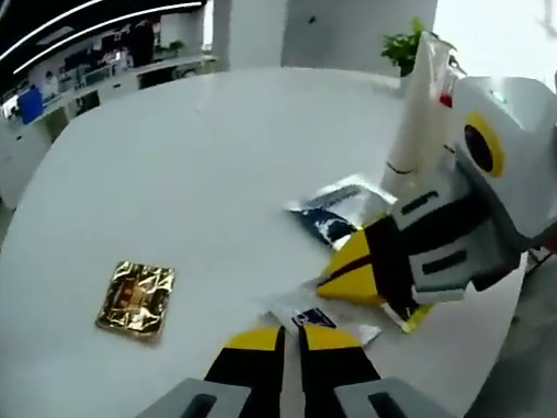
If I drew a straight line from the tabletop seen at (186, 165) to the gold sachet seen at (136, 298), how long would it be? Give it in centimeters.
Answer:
18.8 cm
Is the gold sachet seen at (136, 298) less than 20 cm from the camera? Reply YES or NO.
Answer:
YES
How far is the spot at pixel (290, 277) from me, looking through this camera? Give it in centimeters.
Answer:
17.0 cm
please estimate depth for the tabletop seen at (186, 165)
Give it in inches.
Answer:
11.2 in
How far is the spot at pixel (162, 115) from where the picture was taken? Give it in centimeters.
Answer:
44.9 cm
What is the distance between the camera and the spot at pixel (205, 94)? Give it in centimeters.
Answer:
56.6 cm
